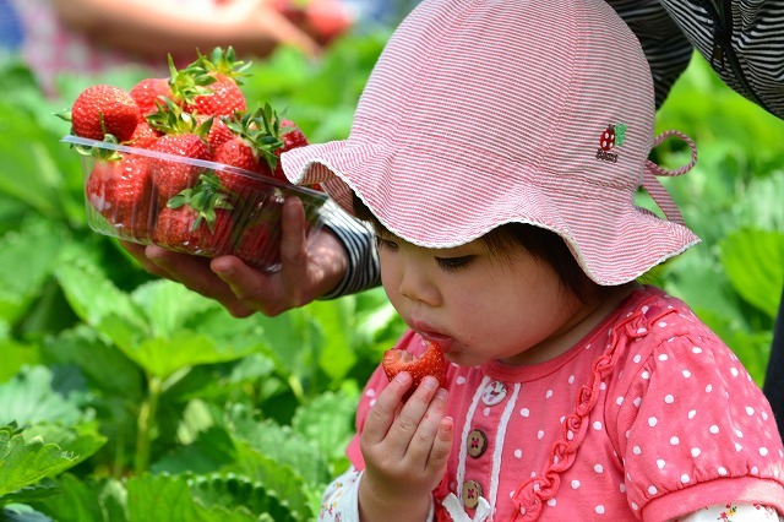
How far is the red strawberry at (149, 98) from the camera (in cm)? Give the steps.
Edges: (133, 99), (168, 80)
Physical size: about 2.3 cm
Size in the image = sqrt((168 - 133)^2 + (99 - 80)^2) = 40 px
Focal length: about 4170 px
Depth = focal length * physical size / size in the image = 4170 * 2.3 / 40 = 239.8 cm
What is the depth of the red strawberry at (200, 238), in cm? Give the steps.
Edges: (156, 223), (228, 235)
Physical size: about 4.2 cm
Size in the image = sqrt((228 - 156)^2 + (235 - 223)^2) = 73 px
Depth = focal length * physical size / size in the image = 4170 * 4.2 / 73 = 239.9 cm
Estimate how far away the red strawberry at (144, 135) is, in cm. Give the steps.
Edges: (146, 122), (128, 146)
Physical size: about 1.7 cm
Size in the image = sqrt((146 - 128)^2 + (146 - 122)^2) = 30 px
Depth = focal length * physical size / size in the image = 4170 * 1.7 / 30 = 236.3 cm
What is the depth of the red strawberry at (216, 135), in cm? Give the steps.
Edges: (197, 114), (220, 145)
Physical size: about 2.2 cm
Size in the image = sqrt((220 - 197)^2 + (145 - 114)^2) = 39 px
Depth = focal length * physical size / size in the image = 4170 * 2.2 / 39 = 235.2 cm
